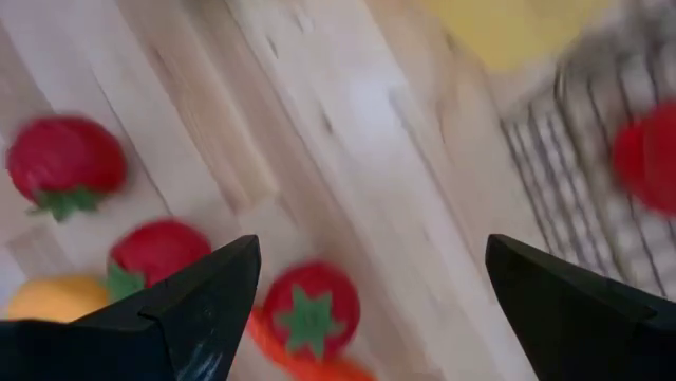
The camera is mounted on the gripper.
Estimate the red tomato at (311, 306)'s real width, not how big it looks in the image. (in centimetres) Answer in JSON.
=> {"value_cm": 6.4}
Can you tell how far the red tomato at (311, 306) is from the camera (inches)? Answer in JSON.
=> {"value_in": 8.7}
